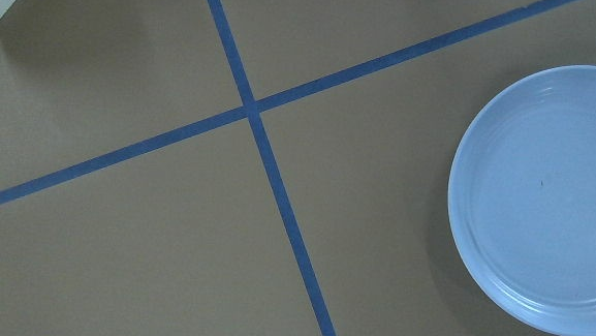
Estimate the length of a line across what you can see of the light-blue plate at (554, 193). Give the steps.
True size ≈ 19.8 cm
Edge pixels: (554, 68), (554, 333)
Apparent size = 333 − 68 = 265 px
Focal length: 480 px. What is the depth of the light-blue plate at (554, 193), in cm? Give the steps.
Depth = focal length × true size ÷ apparent size = 480 × 19.8 ÷ 265 = 35.9 cm
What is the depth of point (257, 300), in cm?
37.8
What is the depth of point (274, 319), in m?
0.377
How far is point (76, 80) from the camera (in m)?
0.388
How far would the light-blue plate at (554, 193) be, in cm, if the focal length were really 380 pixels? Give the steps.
Depth = focal length × true size ÷ apparent size = 380 × 19.8 ÷ 265 = 28.4 cm
